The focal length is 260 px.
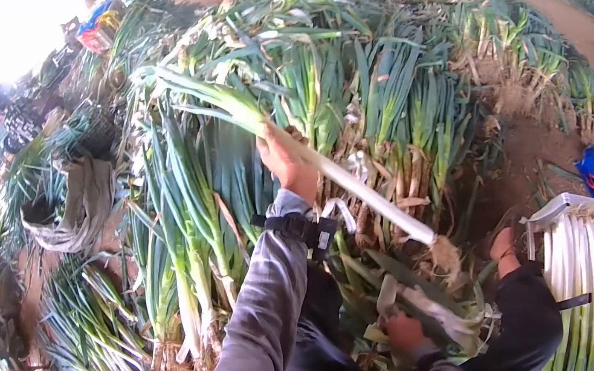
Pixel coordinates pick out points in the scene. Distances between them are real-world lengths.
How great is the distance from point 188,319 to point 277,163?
1.980ft

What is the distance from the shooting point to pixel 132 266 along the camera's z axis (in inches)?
38.68

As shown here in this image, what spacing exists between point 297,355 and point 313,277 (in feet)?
0.49

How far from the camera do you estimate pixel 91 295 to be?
2.995 feet

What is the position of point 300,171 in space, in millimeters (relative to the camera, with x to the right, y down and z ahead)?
(6, -23, 417)

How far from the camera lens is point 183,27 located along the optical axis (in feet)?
5.41

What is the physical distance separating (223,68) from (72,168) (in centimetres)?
95.0

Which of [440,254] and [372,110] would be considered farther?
[372,110]

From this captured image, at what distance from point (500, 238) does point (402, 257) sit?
0.35m

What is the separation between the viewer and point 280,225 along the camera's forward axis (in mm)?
382

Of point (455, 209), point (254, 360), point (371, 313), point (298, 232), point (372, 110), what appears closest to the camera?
point (254, 360)

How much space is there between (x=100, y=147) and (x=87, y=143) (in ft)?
0.44

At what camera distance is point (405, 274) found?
69.1 centimetres

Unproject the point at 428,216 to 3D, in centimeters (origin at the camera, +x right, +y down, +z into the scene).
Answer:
(42.3, 10.2, 76.5)

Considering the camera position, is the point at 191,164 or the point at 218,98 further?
the point at 191,164

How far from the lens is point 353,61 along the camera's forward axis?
3.664 ft

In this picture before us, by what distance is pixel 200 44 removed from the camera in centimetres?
108.7

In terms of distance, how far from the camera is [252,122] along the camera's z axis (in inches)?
18.65

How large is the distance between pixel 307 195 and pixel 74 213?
3.862ft

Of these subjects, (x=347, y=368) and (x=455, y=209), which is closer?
(x=347, y=368)

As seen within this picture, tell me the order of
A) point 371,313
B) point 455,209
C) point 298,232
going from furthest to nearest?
point 455,209, point 371,313, point 298,232

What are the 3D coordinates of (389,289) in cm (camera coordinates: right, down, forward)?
(25.6, 29.0, 65.4)

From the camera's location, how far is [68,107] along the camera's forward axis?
202.4cm
